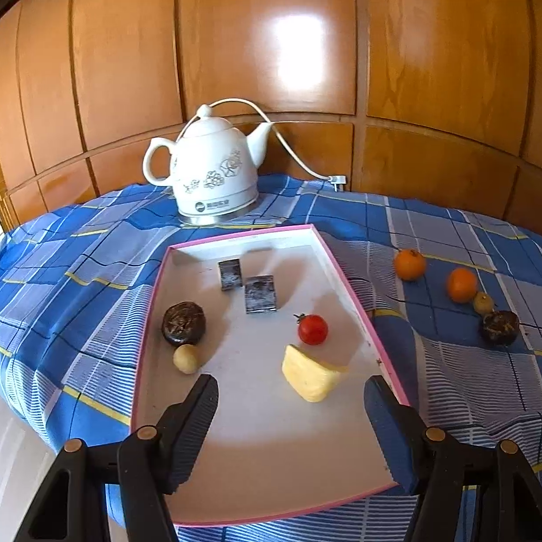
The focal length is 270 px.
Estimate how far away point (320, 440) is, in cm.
17.4
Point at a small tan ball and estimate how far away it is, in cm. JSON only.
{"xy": [186, 359], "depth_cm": 20.4}
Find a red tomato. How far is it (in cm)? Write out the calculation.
Location: (312, 328)
Edge pixels: (297, 330), (328, 330)
Size in the image = 328 - 297 = 31 px
Real size ≈ 2.6 cm
Distance from the camera = focal length · real size / size in the image = 270 · 2.6 / 31 = 22.6 cm
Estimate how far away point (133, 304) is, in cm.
27.3
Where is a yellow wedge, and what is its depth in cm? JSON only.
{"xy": [312, 378], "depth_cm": 17.7}
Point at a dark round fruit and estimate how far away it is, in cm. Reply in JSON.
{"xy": [183, 323], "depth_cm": 22.7}
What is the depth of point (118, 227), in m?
0.406
